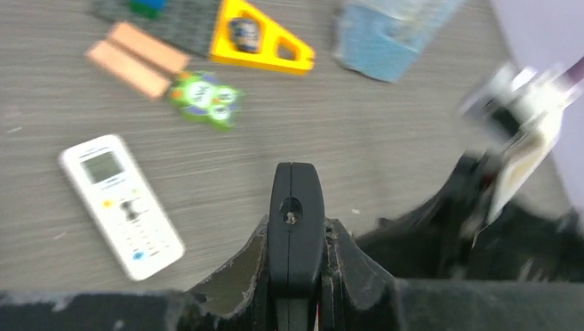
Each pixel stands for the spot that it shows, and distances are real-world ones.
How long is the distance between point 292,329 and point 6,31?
1.357ft

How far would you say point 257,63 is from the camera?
1.559ft

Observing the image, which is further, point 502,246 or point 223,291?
point 502,246

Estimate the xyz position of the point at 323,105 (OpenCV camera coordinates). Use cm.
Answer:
(4.2, -7.9, 51.2)

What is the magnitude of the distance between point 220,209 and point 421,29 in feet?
1.119

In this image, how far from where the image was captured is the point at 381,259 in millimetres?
278

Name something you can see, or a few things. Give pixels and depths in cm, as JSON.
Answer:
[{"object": "white remote control", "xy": [120, 206], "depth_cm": 34.1}]

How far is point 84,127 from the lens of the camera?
37.1 cm

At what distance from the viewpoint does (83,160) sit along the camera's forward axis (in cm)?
34.1

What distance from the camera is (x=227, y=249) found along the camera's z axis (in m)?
0.394

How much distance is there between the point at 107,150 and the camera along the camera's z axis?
352mm

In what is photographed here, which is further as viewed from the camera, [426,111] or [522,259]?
[426,111]

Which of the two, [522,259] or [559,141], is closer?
[522,259]

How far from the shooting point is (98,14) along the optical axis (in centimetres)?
40.9

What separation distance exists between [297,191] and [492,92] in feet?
0.448

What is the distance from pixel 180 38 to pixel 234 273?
1.326 feet

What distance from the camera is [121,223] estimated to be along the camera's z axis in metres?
0.338

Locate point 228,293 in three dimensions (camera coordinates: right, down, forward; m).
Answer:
(-0.012, 0.025, 0.075)
